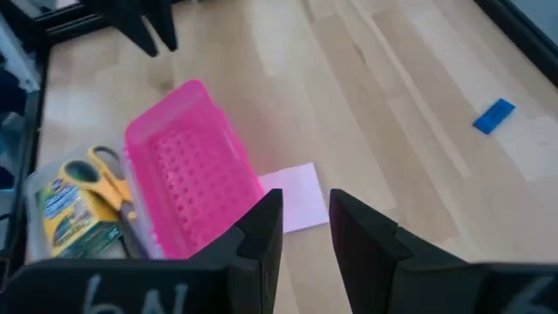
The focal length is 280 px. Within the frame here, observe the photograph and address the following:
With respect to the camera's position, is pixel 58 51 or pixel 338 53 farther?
pixel 58 51

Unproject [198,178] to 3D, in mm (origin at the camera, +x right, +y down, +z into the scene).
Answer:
(-102, 28, 368)

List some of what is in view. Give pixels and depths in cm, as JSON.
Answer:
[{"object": "yellow-handled scissors", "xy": [105, 178], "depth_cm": 36.0}]

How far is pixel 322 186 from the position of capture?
0.343 m

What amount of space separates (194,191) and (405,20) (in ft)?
1.318

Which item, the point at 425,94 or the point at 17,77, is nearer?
the point at 425,94

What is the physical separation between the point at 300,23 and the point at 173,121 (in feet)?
0.849

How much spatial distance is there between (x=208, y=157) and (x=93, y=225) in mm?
154

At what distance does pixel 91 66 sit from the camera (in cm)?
49.9

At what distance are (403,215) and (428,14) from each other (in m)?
0.319

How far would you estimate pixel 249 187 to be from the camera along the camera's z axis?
0.350 meters

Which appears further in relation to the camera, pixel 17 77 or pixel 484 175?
pixel 17 77

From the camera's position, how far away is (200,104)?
1.380ft

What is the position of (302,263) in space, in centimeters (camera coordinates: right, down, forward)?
(2.8, 11.8, 31.0)

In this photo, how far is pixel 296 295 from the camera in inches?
11.72

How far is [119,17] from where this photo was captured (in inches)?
9.06

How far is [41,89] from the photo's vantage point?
1.622ft

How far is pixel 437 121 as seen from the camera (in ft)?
1.165
